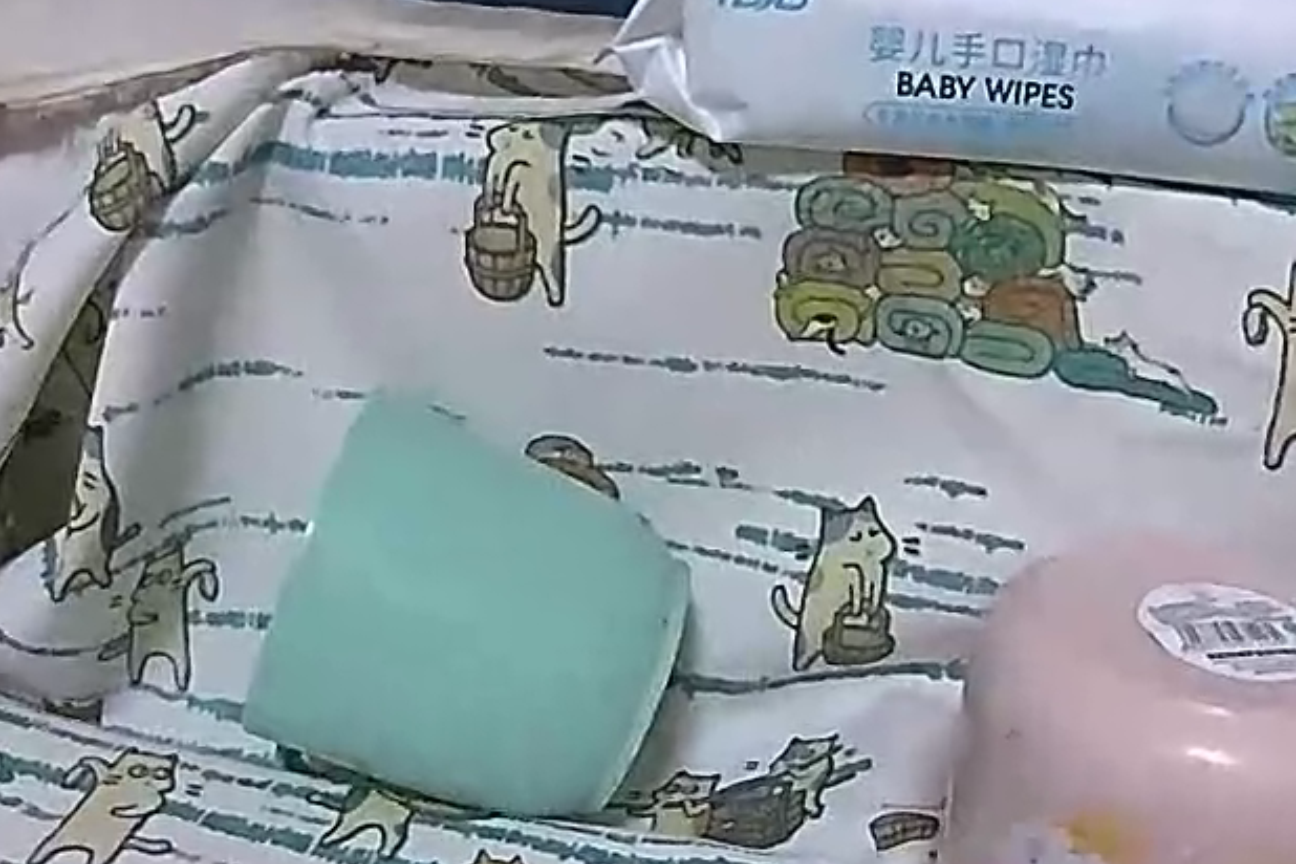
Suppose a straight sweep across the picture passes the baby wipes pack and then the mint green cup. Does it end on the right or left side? left
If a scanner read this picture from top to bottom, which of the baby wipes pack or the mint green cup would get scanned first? the baby wipes pack
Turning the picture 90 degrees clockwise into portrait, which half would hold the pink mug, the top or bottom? bottom
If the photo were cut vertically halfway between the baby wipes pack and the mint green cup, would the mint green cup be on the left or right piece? left
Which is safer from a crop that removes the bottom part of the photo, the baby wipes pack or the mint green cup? the baby wipes pack
